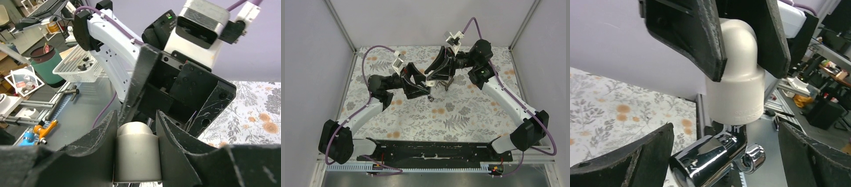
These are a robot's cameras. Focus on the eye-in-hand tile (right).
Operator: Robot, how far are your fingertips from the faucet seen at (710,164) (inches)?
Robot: 1.9
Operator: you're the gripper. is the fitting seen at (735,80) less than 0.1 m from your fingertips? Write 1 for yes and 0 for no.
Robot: 1
